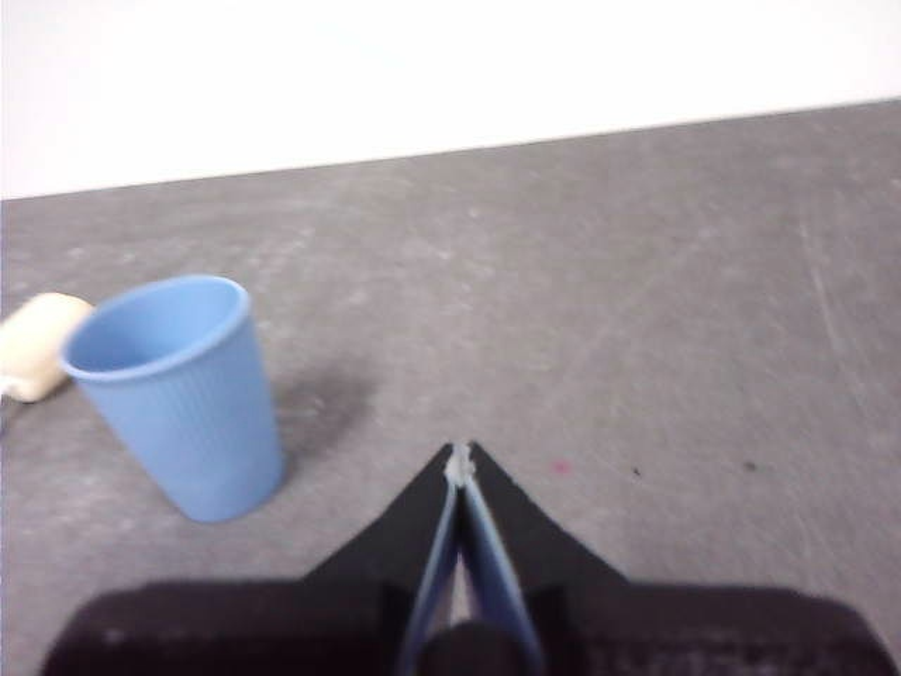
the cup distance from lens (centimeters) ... 26.8
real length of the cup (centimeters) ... 12.0
